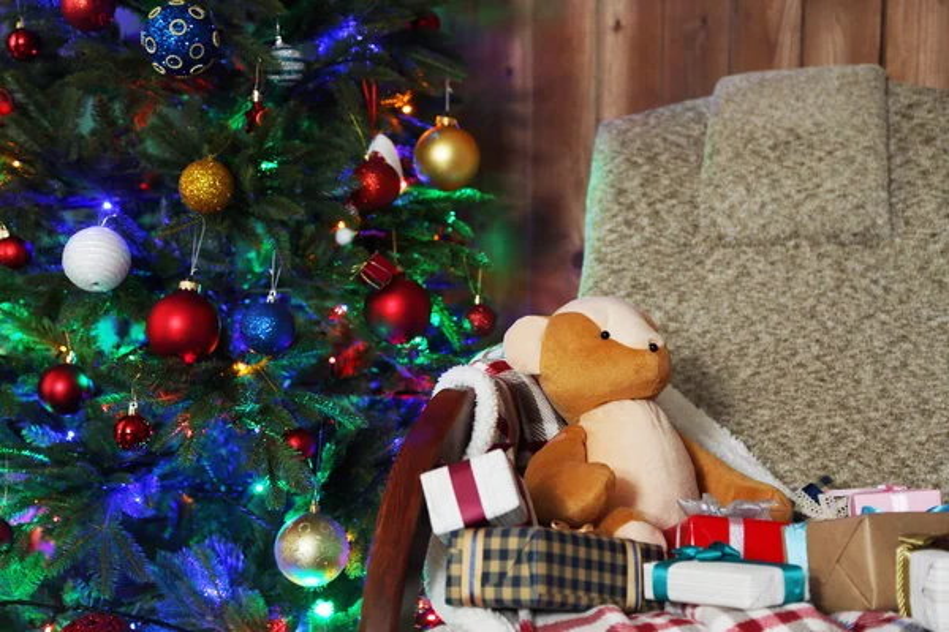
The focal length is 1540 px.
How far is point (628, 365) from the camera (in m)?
1.817
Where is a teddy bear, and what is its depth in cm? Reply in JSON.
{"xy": [614, 427], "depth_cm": 181.9}
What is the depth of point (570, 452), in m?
1.780
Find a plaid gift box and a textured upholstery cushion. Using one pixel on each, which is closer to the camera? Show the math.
Plaid gift box: pixel (544, 569), depth ≈ 151.3 cm
Textured upholstery cushion: pixel (797, 158), depth ≈ 220.8 cm
Comparison: 151.3 < 220.8
Closer: plaid gift box
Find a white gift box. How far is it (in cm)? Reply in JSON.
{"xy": [720, 583], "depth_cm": 151.4}
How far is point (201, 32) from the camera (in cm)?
205.3
